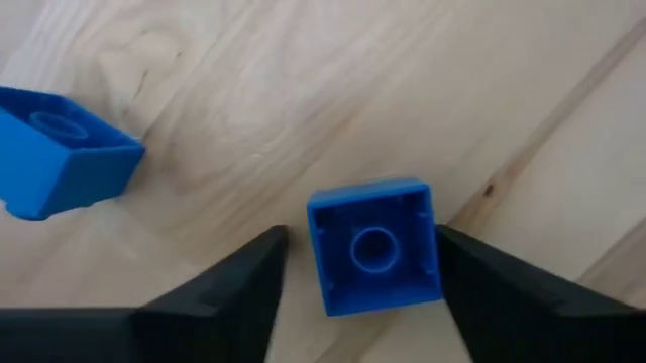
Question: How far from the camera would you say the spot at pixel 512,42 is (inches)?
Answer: 3.8 in.

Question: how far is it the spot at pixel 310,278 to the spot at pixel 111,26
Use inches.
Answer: 3.9 in.

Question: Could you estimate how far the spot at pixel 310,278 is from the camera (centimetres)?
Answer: 11.0 cm.

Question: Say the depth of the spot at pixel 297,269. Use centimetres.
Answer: 10.9 cm.

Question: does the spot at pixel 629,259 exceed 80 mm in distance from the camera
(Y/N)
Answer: Y.

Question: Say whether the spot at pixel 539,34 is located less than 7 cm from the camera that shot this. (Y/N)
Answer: N.

